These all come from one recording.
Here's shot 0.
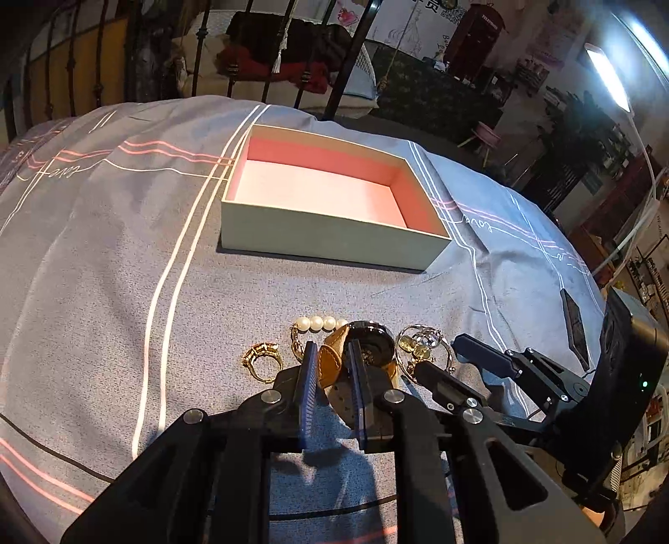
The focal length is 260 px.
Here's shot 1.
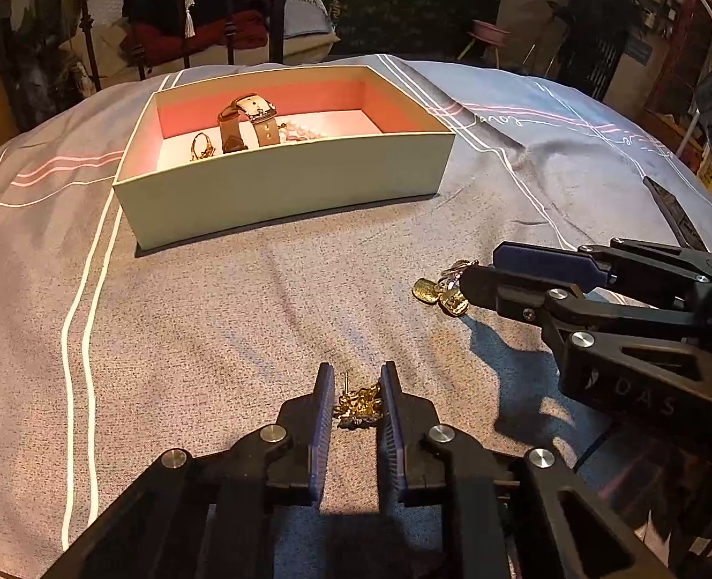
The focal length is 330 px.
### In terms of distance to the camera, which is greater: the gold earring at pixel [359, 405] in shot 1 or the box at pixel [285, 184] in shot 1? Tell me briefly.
That would be the box.

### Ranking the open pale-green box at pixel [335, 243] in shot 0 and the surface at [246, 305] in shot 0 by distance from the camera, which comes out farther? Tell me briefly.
The open pale-green box at pixel [335, 243] in shot 0, I'd say.

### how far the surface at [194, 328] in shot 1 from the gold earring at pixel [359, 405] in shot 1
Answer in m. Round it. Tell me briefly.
I'd say 0.08m.

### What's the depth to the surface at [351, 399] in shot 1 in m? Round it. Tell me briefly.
Around 0.12m.

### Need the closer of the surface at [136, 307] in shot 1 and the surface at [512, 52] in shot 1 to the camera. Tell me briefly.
The closer one is the surface at [136, 307] in shot 1.

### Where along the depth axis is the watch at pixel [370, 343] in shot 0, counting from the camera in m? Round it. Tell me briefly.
About 0.14m.

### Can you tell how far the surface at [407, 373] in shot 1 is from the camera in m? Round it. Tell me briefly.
0.13m, roughly.

